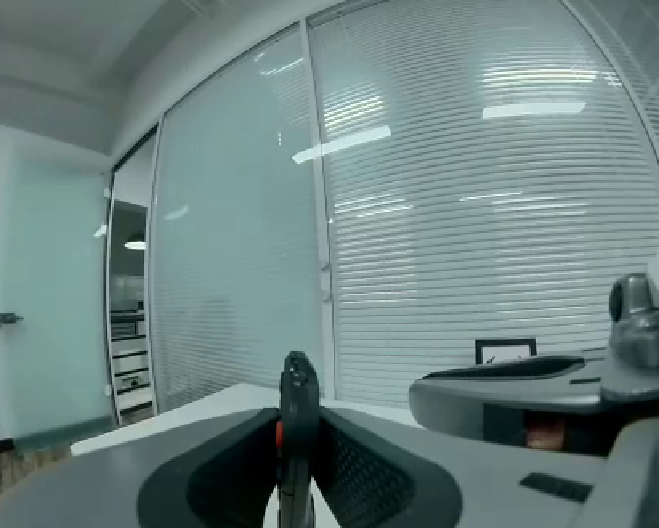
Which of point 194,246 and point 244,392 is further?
point 194,246

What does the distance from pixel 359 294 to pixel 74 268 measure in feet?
7.32

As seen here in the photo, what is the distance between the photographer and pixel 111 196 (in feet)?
5.46

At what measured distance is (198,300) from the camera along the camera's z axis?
97.9 centimetres

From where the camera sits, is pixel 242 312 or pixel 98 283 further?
pixel 98 283

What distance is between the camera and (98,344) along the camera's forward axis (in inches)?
56.49

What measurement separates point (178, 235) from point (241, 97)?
0.75 m

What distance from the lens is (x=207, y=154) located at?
1.04 metres

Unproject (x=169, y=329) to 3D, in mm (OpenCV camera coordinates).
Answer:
(-833, 338, 1064)

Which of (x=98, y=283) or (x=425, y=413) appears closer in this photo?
(x=425, y=413)

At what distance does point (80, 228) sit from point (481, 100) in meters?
2.64

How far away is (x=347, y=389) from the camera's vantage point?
2.278 ft

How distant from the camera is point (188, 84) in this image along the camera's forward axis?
1190 mm

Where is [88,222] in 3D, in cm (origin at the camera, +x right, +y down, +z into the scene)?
(-202.4, -41.4, 147.1)

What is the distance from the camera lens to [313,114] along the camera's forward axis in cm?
81.5

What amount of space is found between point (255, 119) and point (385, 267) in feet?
2.68

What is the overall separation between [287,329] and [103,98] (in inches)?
114.71

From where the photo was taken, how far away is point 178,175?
3.706ft

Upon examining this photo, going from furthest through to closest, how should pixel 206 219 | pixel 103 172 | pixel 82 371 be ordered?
pixel 103 172 > pixel 82 371 > pixel 206 219

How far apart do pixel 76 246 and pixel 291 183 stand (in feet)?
6.55

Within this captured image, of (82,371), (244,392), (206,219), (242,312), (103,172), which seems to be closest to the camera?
(244,392)

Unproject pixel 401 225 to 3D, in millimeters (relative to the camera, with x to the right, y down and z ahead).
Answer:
(205, -110, 688)

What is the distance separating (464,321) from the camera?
60.2cm
